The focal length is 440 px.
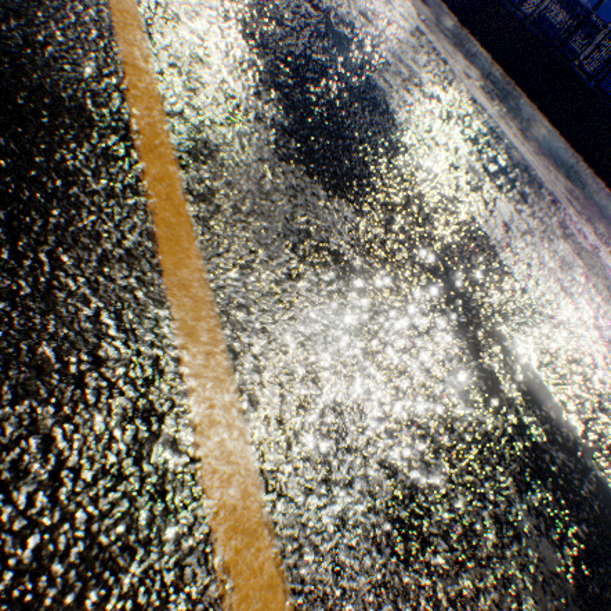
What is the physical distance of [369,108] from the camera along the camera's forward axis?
10.9 feet

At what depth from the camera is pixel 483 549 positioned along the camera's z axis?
1260 millimetres

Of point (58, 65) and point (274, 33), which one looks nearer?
point (58, 65)

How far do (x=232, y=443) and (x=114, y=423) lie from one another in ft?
0.86

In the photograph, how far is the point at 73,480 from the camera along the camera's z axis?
0.84 m

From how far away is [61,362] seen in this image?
38.1 inches

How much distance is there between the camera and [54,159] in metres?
1.31

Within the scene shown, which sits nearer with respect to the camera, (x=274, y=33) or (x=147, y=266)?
(x=147, y=266)

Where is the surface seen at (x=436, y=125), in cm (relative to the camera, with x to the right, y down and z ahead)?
(127, -173, 425)

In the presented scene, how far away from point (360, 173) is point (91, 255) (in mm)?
1662

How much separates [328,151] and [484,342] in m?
1.29

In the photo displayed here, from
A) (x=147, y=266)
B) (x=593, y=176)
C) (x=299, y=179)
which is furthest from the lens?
(x=593, y=176)

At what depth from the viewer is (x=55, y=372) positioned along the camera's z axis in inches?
37.4

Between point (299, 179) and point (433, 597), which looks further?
point (299, 179)

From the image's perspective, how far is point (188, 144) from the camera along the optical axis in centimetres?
172

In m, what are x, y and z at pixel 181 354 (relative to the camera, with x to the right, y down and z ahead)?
(-0.30, 0.13, 1.13)

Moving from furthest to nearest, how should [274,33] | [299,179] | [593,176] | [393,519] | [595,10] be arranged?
[595,10]
[593,176]
[274,33]
[299,179]
[393,519]

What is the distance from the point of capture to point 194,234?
143 centimetres

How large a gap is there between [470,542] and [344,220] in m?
1.39

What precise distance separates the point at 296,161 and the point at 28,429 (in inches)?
64.5

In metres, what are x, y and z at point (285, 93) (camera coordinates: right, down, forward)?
(-0.10, -1.19, 2.57)

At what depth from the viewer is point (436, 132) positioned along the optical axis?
4.08 metres

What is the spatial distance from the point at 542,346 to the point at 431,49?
22.0 ft
